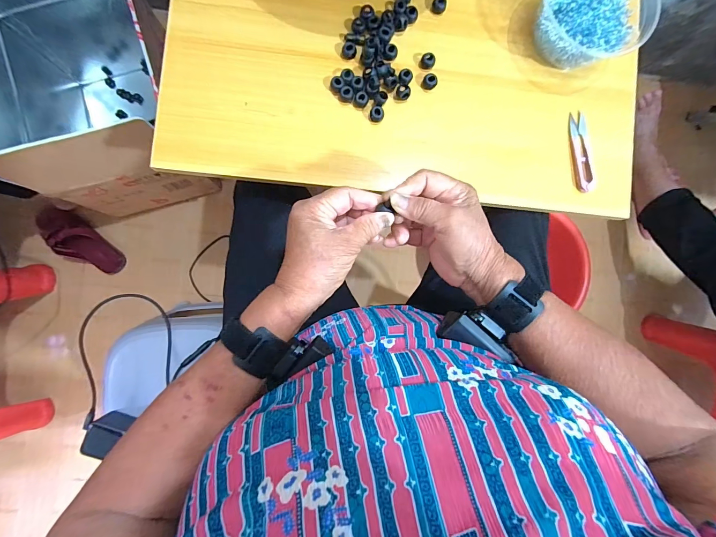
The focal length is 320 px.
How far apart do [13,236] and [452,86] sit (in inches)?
44.03

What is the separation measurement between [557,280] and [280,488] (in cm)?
87.4

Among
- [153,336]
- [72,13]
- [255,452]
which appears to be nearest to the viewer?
[255,452]

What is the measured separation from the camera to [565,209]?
0.411 meters

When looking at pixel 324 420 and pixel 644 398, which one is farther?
pixel 644 398

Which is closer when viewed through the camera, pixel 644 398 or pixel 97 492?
pixel 97 492

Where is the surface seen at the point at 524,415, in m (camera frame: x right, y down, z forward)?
(0.100, 0.088, 0.192)

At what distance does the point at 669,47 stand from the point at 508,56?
30.18 inches

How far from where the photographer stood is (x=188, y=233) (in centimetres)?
88.9

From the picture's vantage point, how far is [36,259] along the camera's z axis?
0.841m

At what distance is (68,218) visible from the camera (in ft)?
2.669

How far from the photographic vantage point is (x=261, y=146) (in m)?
0.391

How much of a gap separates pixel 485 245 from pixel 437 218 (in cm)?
4.9

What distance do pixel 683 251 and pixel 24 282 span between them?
62.87 inches

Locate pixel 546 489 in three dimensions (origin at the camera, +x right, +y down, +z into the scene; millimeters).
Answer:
(93, 109, 158)

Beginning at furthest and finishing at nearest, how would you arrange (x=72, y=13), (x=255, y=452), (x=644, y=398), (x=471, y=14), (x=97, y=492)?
(x=72, y=13) → (x=471, y=14) → (x=644, y=398) → (x=97, y=492) → (x=255, y=452)

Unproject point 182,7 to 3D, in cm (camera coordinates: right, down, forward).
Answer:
(-20.9, -31.0, 38.1)

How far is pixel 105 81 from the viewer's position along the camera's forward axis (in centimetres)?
87.9

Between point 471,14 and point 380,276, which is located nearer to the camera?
point 471,14

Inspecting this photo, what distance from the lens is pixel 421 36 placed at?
39.8cm

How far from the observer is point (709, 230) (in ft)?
2.338

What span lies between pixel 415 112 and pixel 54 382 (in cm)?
108.8

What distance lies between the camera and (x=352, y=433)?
0.194m
